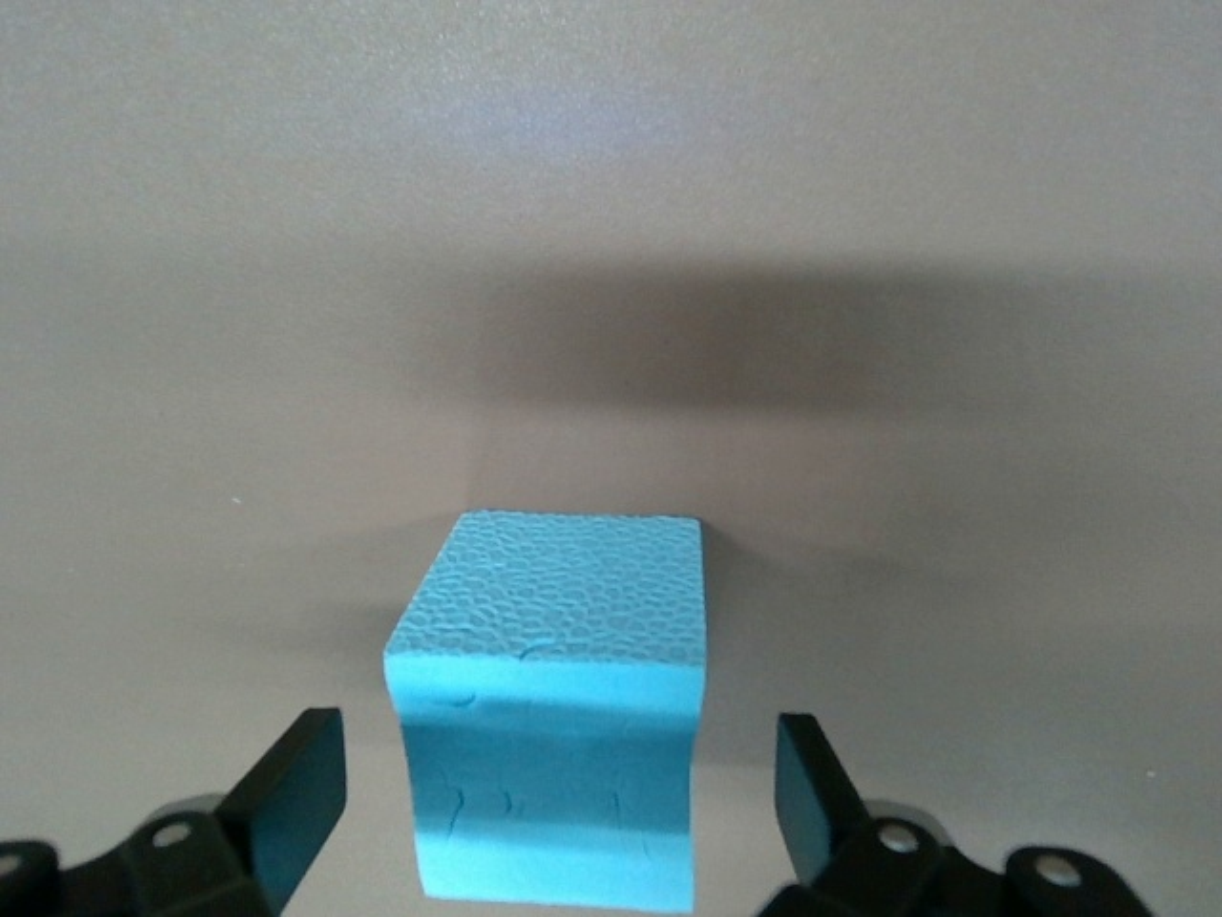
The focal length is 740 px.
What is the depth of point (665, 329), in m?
0.170
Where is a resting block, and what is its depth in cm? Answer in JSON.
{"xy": [545, 650], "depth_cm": 14.0}
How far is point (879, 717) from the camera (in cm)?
20.6
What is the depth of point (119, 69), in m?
0.158
